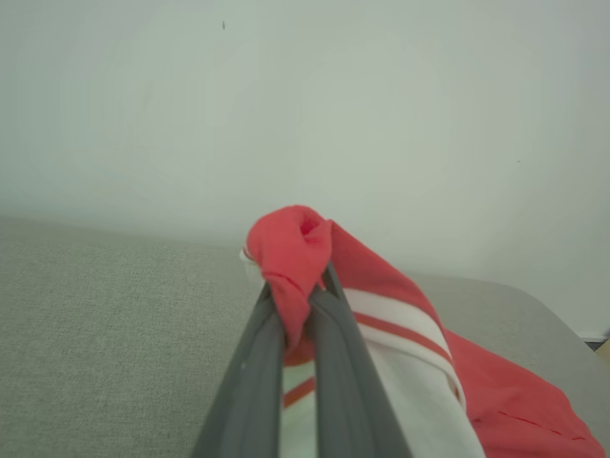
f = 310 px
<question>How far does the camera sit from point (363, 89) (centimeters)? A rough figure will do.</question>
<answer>approximately 49 centimeters</answer>
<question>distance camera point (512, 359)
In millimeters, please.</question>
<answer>approximately 399 millimeters</answer>
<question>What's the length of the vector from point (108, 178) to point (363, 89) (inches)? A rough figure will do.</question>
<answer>approximately 17 inches</answer>
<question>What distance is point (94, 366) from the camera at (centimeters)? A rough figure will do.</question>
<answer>approximately 22 centimeters</answer>
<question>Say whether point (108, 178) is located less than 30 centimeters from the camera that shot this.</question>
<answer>no</answer>
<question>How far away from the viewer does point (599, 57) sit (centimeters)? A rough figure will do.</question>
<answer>approximately 51 centimeters</answer>
